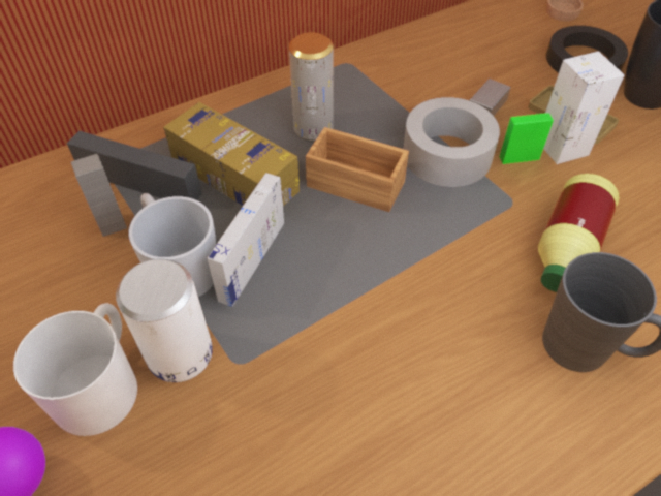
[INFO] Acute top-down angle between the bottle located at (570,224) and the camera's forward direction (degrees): 29
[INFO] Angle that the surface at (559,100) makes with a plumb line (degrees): 0
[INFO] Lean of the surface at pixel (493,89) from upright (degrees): 90
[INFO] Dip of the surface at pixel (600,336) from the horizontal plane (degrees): 85
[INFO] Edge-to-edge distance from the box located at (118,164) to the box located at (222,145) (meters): 0.017
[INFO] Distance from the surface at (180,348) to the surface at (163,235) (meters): 0.167
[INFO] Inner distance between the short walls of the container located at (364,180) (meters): 0.100
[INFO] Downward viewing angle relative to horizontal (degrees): 52
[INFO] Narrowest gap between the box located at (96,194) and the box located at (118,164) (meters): 0.039
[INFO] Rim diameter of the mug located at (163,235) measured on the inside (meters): 0.078
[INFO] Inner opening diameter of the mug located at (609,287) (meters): 0.078
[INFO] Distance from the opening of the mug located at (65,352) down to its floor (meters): 0.077
